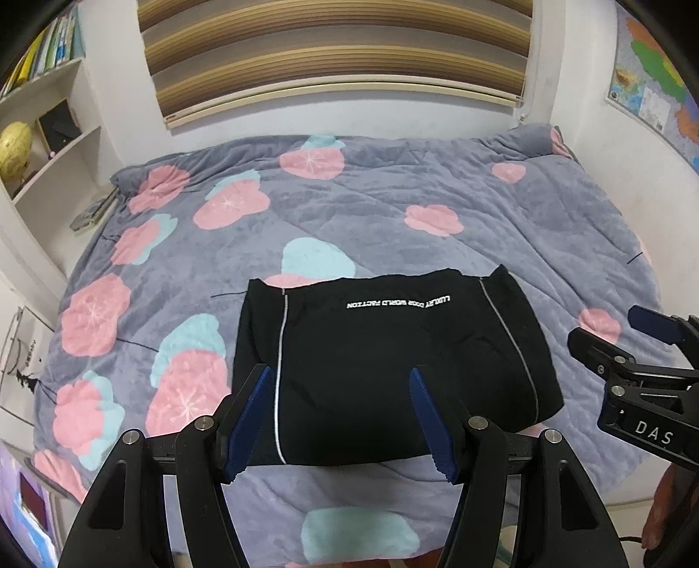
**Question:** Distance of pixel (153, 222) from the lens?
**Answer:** 0.705 m

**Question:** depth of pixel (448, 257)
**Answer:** 0.581 m

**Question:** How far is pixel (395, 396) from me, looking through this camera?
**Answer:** 0.352 m

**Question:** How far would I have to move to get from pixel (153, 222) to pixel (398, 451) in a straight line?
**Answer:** 0.924 m

